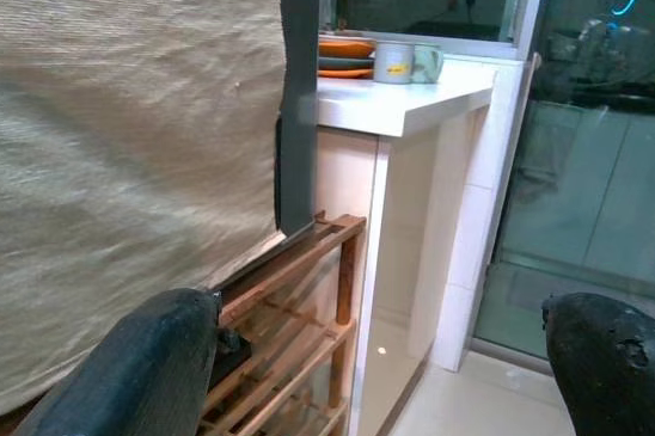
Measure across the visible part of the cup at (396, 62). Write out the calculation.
True size ≈ 7.3 cm
Opposite edges: (376, 61), (413, 64)
Size in pixels = √((413 - 376)² + (64 - 61)²) = 37 px
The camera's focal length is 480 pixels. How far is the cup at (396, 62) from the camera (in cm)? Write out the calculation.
Depth = focal length · true size / size in pixels = 480 · 7.3 / 37 = 94.7 cm
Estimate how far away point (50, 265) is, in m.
0.296
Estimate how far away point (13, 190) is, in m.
0.268
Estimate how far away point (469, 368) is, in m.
1.363
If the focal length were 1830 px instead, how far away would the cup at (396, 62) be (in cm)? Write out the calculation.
Depth = focal length · true size / size in pixels = 1830 · 7.3 / 37 = 361.1 cm
